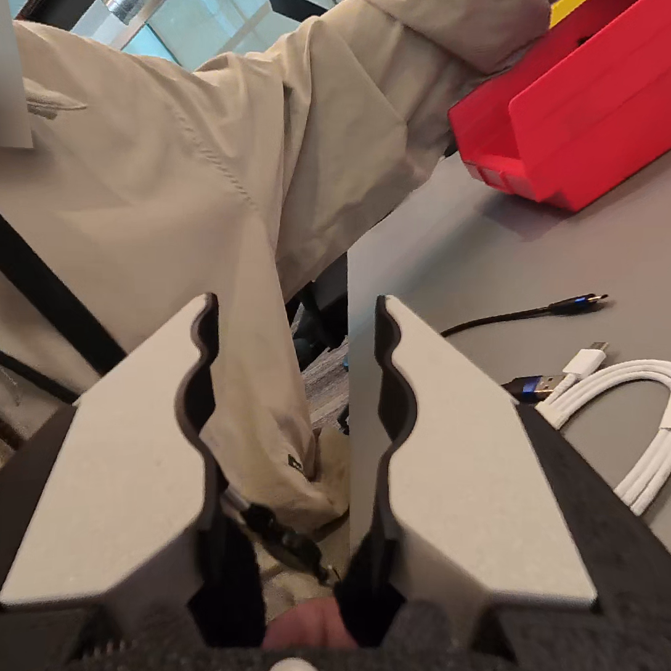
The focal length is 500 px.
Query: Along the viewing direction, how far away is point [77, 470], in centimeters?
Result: 7.6 cm
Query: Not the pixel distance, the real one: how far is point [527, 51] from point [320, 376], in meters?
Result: 1.588 m
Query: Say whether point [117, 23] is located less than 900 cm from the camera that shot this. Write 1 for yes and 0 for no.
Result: 1
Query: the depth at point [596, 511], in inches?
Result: 2.9 in
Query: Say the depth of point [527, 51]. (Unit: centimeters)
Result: 52.8 cm
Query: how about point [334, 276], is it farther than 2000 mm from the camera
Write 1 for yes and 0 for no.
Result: 0
